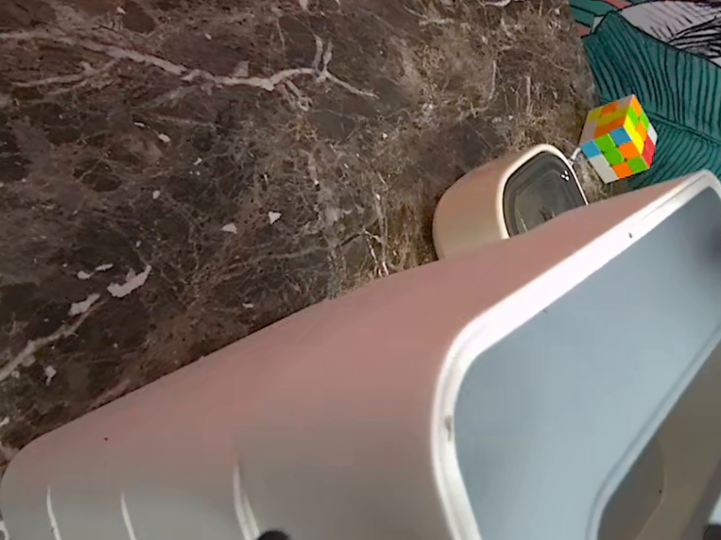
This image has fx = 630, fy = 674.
- depth excess of pixel (550, 15) over pixel (378, 140) (centimetres): 19.2
- estimated 3D distance, pixel (61, 196) to pixel (606, 395) (centimetres): 26.0
- closest to lens, pixel (527, 467) or pixel (606, 395): pixel (527, 467)
- dist pixel (527, 467) to pixel (328, 229) (centimetres): 29.3
- pixel (328, 229) depth (centimetres): 40.2
- pixel (200, 24) observed depth (centimetres): 37.1
